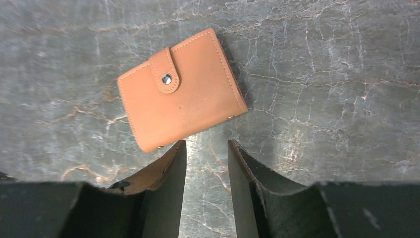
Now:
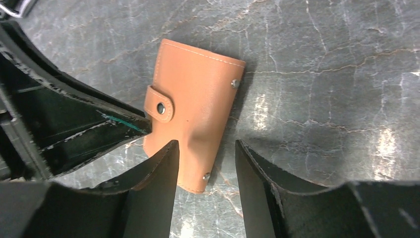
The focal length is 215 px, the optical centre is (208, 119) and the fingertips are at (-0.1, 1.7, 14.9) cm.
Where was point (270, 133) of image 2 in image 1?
[262, 125]
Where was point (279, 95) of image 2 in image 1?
[275, 96]
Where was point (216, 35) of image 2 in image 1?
[228, 36]
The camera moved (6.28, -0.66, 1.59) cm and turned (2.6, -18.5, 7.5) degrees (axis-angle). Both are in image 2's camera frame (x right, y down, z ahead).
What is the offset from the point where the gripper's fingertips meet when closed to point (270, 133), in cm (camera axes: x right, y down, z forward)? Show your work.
In image 1: (262, 125)
Lens distortion: small
Without the rotation = (262, 125) rotated by (-2.6, 18.5, -7.5) degrees = (347, 123)
Parallax in x = 347 - 270 = 77 px
Pixels from centre = 347 - 208 = 139 px
Depth = (focal length * move right - pixels from centre * move ahead) / parallax = (215 * 6.28 - 139 * 1.59) / 77 = (1350.2 - 221.01) / 77 = 1129.19 / 77 = 14.7 cm
Right of the camera = (x - centre x) * depth / focal length = (270 - 208) * 14.7 / 215 = 4.2 cm
Down from the camera = (y - centre y) * depth / focal length = (133 - 119) * 14.7 / 215 = 1.0 cm
From the fingertips = (right, down, depth) - fingertips = (4.2, 1.0, 14.7) - (-0.1, 1.7, 14.9) = (4.3, -0.7, -0.2) cm
Would the fingertips close on that exact spot? maybe
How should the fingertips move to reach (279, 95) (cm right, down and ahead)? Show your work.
In image 1: (275, 96)
Lens distortion: small
Without the rotation = (275, 96) rotated by (-2.6, 18.5, -7.5) degrees = (358, 88)
Parallax in x = 358 - 279 = 79 px
Pixels from centre = 358 - 208 = 150 px
Depth = (focal length * move right - pixels from centre * move ahead) / parallax = (215 * 6.28 - 150 * 1.59) / 79 = (1350.2 - 238.5) / 79 = 1111.7 / 79 = 14.1 cm
Right of the camera = (x - centre x) * depth / focal length = (279 - 208) * 14.1 / 215 = 4.7 cm
Down from the camera = (y - centre y) * depth / focal length = (95 - 119) * 14.1 / 215 = -1.6 cm
From the fingertips = (right, down, depth) - fingertips = (4.7, -1.6, 14.1) - (-0.1, 1.7, 14.9) = (4.8, -3.3, -0.8) cm
Would the fingertips close on that exact spot? no
